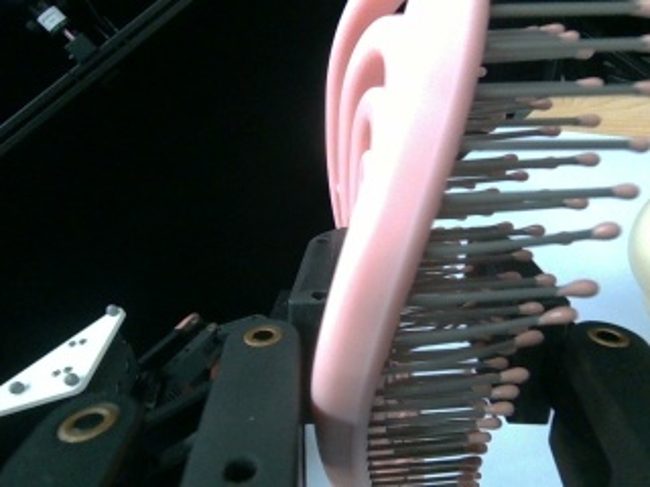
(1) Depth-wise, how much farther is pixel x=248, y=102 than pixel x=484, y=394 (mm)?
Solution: 965
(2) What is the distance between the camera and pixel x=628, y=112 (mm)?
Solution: 426
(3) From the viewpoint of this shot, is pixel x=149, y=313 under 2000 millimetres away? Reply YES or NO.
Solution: YES
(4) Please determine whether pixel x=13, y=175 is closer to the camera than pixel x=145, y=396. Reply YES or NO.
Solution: NO
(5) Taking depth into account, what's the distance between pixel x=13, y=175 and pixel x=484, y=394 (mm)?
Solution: 1046
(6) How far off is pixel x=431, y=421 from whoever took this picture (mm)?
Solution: 77
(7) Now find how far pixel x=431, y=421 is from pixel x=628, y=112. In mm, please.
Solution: 486
